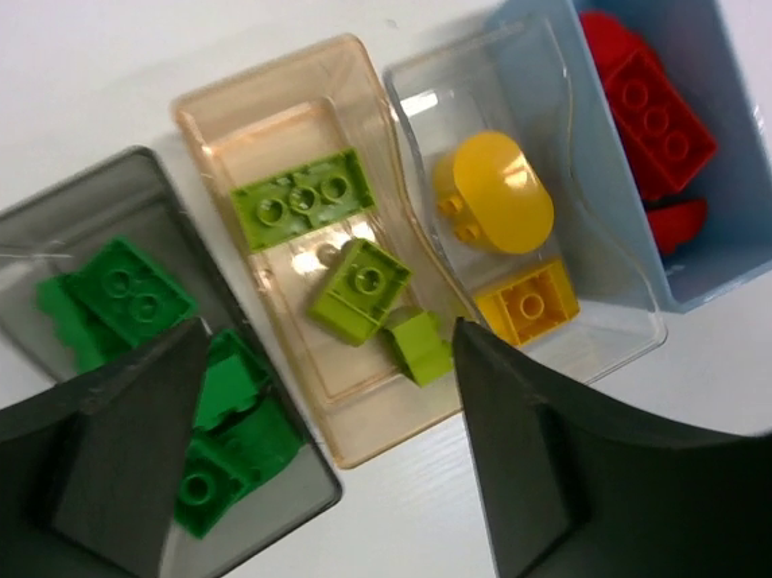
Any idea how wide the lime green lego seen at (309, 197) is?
3.0 cm
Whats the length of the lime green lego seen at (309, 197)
6.3 cm
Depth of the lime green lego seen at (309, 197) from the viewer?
25.2 cm
